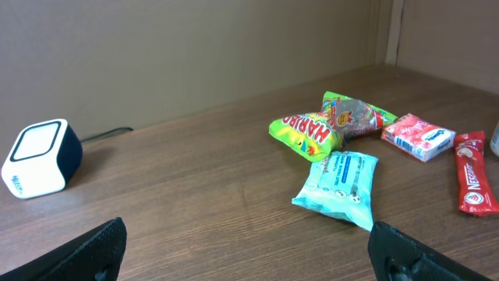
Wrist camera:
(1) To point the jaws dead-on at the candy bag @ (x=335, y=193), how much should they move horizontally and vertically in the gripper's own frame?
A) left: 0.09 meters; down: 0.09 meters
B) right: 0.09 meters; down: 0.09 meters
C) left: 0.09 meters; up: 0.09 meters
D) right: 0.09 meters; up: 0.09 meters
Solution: B) right: 0.09 meters; down: 0.09 meters
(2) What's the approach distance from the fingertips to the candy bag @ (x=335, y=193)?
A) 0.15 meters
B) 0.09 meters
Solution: A) 0.15 meters
